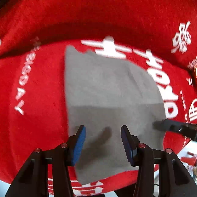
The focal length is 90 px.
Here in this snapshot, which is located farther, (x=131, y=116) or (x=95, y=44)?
(x=95, y=44)

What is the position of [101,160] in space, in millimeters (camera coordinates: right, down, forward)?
(4, 118, 153)

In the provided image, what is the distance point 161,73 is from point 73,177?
1.580 feet

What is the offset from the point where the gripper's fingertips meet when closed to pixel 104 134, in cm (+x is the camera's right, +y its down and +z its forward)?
(0.4, 2.4, 3.3)

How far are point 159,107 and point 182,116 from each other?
0.269 m

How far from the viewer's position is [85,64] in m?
0.203

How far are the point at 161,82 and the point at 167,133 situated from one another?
0.195 meters

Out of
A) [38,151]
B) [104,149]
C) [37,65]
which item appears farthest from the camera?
[37,65]

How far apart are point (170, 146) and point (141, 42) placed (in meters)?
0.414

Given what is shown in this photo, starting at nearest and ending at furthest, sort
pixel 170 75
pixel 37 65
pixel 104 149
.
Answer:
pixel 104 149, pixel 37 65, pixel 170 75

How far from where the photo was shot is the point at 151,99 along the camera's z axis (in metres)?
0.197

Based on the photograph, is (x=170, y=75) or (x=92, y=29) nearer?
(x=92, y=29)

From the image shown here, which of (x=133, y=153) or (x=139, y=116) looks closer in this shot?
(x=133, y=153)

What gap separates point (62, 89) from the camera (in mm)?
214

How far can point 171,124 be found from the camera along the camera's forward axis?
0.412ft

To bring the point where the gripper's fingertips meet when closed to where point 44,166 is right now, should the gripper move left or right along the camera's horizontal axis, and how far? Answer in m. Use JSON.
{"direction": "left", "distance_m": 0.054}

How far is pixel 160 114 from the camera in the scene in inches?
7.31

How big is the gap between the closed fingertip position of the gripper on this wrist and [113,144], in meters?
0.059

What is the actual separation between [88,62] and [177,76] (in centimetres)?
52.8

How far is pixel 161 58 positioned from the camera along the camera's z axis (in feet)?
1.239

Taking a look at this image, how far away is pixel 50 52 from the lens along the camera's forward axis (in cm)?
24.8

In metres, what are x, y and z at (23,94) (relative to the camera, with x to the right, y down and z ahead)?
(-0.203, -0.015, 0.195)

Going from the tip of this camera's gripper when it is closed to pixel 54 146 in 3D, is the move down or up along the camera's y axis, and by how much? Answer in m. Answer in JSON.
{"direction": "down", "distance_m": 0.061}

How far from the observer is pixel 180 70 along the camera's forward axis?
0.448 m

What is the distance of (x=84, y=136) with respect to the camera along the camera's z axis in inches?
4.45

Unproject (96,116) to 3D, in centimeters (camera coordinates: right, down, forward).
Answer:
(-0.4, 3.2, 16.7)

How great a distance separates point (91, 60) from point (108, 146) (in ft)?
0.631
